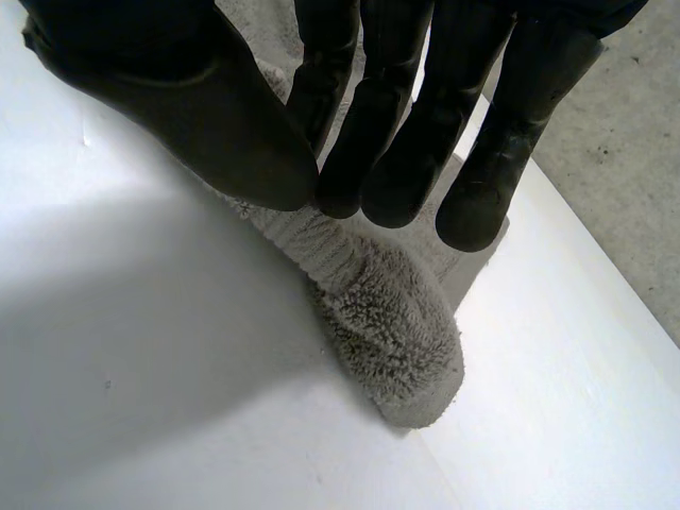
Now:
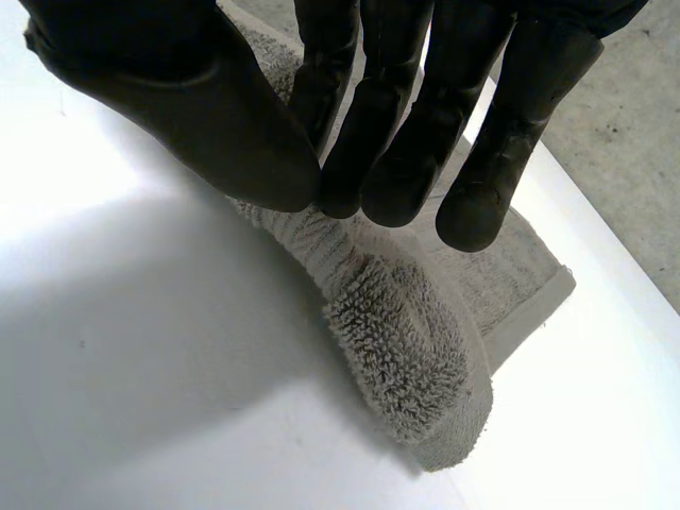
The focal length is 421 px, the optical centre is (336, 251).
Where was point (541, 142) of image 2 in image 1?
[535, 160]
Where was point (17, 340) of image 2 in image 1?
[46, 382]
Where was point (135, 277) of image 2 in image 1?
[159, 313]
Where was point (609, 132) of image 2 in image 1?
[600, 153]
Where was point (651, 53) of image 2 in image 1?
[641, 80]
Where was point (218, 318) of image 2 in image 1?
[239, 352]
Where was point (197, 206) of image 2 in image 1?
[215, 236]
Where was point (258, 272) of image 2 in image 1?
[276, 303]
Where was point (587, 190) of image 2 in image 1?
[578, 210]
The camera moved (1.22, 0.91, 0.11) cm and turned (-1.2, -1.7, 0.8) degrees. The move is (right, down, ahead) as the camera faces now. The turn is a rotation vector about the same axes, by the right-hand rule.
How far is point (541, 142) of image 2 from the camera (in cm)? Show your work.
In image 1: (535, 160)
Lens distortion: small
Without the rotation = (535, 160) rotated by (1.2, 1.7, -0.8) degrees = (550, 146)
Disparity in x = 550 - 541 = 9 px, too small to triangulate
Estimated depth ≈ 60.7 cm
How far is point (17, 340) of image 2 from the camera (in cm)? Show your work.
In image 1: (46, 382)
Lens distortion: small
Without the rotation = (46, 382) rotated by (1.2, 1.7, -0.8) degrees = (68, 374)
Disparity in x = 68 - 17 = 51 px
Pixels from centre = 68 - 336 = -268 px
Depth = (focal length * move right - pixels from centre * move ahead) / disparity = (421 * 1.22 - (-268) * 0.11) / 51 = (513.62 - (-29.48)) / 51 = 543.1 / 51 = 10.6 cm
